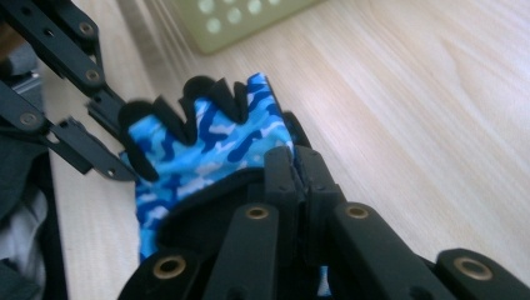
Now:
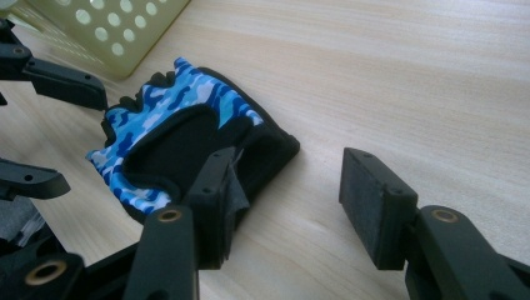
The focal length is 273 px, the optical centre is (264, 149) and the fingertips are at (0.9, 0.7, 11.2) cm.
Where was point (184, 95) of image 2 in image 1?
[252, 143]
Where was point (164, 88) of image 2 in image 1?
[231, 121]
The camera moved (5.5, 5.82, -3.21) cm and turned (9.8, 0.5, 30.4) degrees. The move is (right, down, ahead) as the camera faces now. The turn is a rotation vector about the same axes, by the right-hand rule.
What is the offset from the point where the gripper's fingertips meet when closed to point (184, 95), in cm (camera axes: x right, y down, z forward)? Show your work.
Match in image 1: (252, 143)
Lens distortion: small
Without the rotation = (252, 143) rotated by (-9.8, -0.5, -30.4) degrees = (260, 195)
Shift in y = 195 − 95 = 100 px
Pixels from centre = 195 − 149 = 46 px
Depth = (focal length × move down − pixels from centre × move ahead) / shift = (273 × 5.82 − 46 × (-3.21)) / 100 = (1588.86 − (-147.66)) / 100 = 1736.52 / 100 = 17.4 cm
Right of the camera = (x − centre x) × depth / focal length = (184 − 264) × 17.4 / 273 = -5.1 cm
Down from the camera = (y − centre y) × depth / focal length = (95 − 149) × 17.4 / 273 = -3.4 cm
Offset = (right, down, depth) − fingertips = (-5.1, -3.4, 17.4) − (0.9, 0.7, 11.2) = (-6.0, -4.1, 6.2) cm
Would the fingertips close on that exact spot? no
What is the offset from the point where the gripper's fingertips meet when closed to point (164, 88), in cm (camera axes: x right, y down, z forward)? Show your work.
Match in image 1: (231, 121)
Lens distortion: small
Without the rotation = (231, 121) rotated by (-9.8, -0.5, -30.4) degrees = (231, 187)
Shift in y = 187 − 88 = 99 px
Pixels from centre = 187 − 149 = 38 px
Depth = (focal length × move down − pixels from centre × move ahead) / shift = (273 × 5.82 − 38 × (-3.21)) / 99 = (1588.86 − (-121.98)) / 99 = 1710.84 / 99 = 17.3 cm
Right of the camera = (x − centre x) × depth / focal length = (164 − 264) × 17.3 / 273 = -6.3 cm
Down from the camera = (y − centre y) × depth / focal length = (88 − 149) × 17.3 / 273 = -3.9 cm
Offset = (right, down, depth) − fingertips = (-6.3, -3.9, 17.3) − (0.9, 0.7, 11.2) = (-7.2, -4.6, 6.1) cm
Would the fingertips close on that exact spot? no
